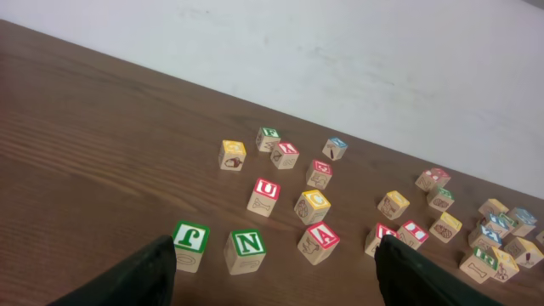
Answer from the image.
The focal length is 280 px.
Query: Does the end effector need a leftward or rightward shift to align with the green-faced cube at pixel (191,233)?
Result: Left, as far as I can tell.
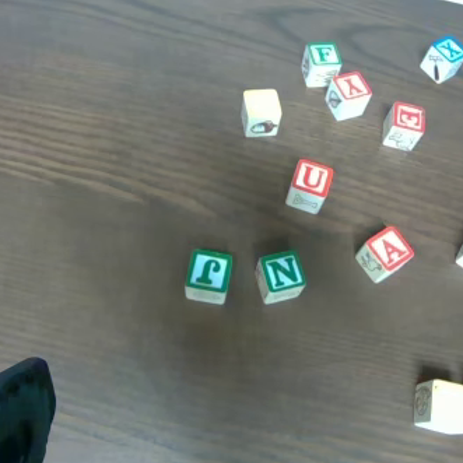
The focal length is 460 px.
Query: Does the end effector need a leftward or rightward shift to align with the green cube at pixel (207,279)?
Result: Left, as far as I can tell.
